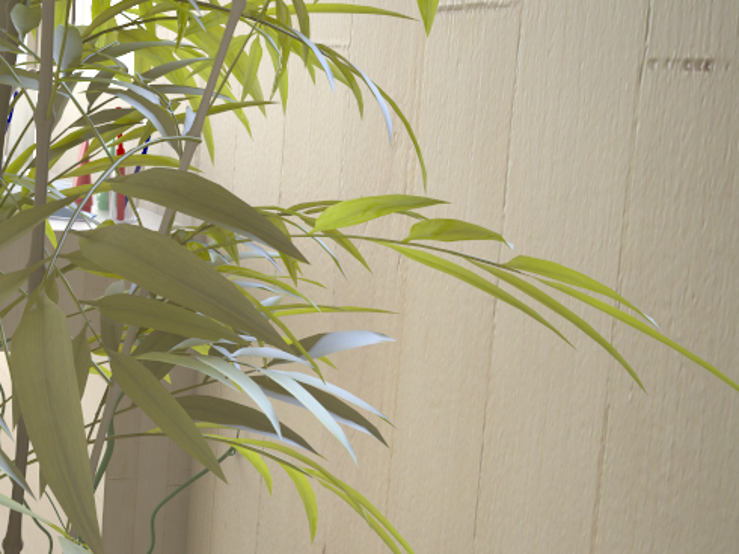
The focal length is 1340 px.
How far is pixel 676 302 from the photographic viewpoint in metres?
0.99

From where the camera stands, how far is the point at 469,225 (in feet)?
1.88

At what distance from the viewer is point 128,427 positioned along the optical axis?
6.46 feet

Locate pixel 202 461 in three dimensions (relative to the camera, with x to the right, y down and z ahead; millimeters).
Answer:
(-80, 88, 635)

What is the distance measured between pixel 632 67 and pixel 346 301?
0.56 meters

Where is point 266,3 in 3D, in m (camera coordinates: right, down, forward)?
(-0.05, -0.14, 0.66)

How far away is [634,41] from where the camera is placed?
104 cm

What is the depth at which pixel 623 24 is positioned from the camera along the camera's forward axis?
41.3 inches

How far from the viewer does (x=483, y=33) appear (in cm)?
125

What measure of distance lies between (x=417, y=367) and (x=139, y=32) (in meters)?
0.58

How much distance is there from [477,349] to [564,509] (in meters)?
0.19

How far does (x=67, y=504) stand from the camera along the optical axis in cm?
43

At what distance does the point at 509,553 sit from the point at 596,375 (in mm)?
210

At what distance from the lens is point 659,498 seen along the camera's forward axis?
1.01m

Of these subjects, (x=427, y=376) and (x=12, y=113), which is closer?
(x=427, y=376)

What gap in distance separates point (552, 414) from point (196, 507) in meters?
0.98

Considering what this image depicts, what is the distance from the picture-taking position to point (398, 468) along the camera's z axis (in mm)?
1390

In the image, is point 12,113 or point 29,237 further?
point 12,113

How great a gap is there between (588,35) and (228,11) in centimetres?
40

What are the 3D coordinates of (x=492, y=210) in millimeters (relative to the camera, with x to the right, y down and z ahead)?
(111, -61, 1225)

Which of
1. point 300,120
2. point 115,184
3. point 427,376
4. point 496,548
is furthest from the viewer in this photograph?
point 300,120

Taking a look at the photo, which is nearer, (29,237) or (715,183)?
(715,183)

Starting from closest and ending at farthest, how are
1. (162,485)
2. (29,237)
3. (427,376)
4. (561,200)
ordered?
(561,200) → (427,376) → (29,237) → (162,485)
